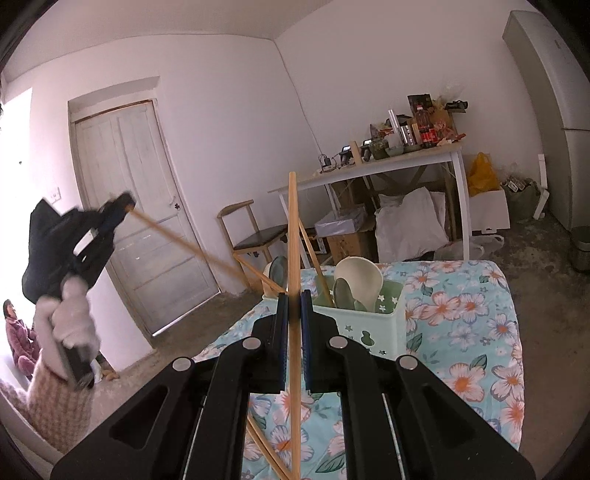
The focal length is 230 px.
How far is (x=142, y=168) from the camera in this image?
151.5cm

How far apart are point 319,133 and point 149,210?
205.6 cm

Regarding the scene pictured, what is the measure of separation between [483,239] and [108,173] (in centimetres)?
265.6

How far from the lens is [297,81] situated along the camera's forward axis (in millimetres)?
2333

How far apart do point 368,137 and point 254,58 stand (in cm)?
169.5

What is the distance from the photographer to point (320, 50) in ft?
6.260

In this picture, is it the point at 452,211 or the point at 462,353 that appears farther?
the point at 452,211

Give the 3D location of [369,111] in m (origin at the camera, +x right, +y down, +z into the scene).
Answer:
(0.791, -1.355, 1.939)

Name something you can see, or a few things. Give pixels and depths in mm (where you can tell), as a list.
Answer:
- pale green utensil holder (368, 321): 207 mm
- white door (136, 224)
- person (18, 332)
- cream spoon (359, 275): 246 mm
- leaning chopstick (313, 258)
- wooden chair (254, 236)

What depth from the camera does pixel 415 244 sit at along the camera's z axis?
1427 millimetres

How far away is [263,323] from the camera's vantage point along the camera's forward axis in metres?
0.094

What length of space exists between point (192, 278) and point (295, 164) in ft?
5.231

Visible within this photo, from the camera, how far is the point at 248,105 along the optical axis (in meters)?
2.029

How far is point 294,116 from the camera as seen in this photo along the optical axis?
2.421m

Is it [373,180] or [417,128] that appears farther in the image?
[373,180]

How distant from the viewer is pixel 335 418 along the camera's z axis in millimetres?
218

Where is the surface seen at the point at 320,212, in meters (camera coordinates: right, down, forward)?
(0.319, -0.360, 2.532)

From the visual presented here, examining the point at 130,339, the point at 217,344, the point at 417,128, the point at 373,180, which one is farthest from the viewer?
the point at 373,180
